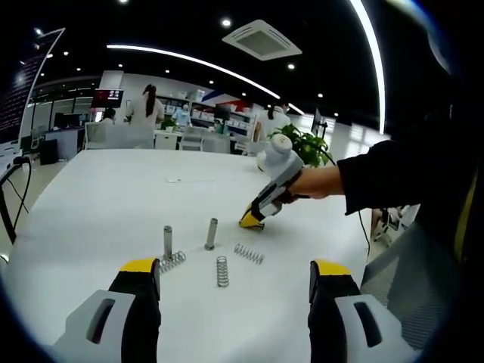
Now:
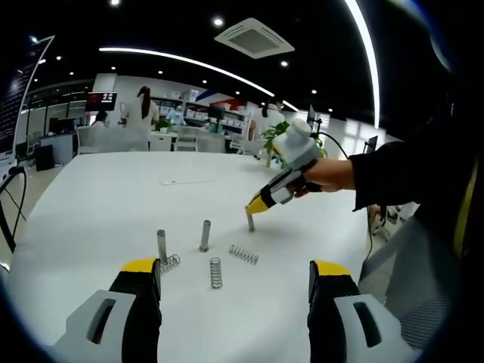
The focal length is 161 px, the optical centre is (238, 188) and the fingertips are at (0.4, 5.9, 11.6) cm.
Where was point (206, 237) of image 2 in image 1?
[213, 235]
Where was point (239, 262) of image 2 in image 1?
[244, 261]
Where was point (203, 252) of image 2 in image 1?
[209, 250]
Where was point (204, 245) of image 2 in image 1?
[210, 243]
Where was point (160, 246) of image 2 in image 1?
[166, 242]
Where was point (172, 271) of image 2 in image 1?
[177, 268]
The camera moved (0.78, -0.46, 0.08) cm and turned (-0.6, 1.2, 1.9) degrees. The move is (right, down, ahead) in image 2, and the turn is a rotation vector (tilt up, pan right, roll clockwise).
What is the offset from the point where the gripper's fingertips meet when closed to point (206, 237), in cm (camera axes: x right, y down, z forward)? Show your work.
Same point in image 1: (213, 235)
Lens distortion: small
Without the rotation = (213, 235) rotated by (0.6, -1.2, -1.9) degrees = (211, 234)
Disparity in x = 211 - 206 = 5 px, too small to triangulate
Estimated depth ≈ 24.7 cm
Right of the camera ≈ -5.0 cm
Down from the camera ≈ 7.8 cm
Offset = (right, down, depth) - fingertips = (-5.0, 7.8, 24.7) - (0.4, 5.9, 11.6) = (-5.4, 1.9, 13.1) cm
If I closed now, would that point be between the fingertips? no
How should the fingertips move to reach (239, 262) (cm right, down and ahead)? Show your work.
Same point in image 1: (244, 261)
Lens distortion: small
Without the rotation = (244, 261) rotated by (0.6, -1.2, -1.9) degrees = (243, 259)
Disparity in x = 243 - 239 = 4 px, too small to triangulate
Estimated depth ≈ 24.8 cm
Right of the camera ≈ 0.2 cm
Down from the camera ≈ 12.3 cm
Offset = (right, down, depth) - fingertips = (0.2, 12.3, 24.8) - (0.4, 5.9, 11.6) = (-0.2, 6.4, 13.2) cm
If I closed now, would that point be between the fingertips? no
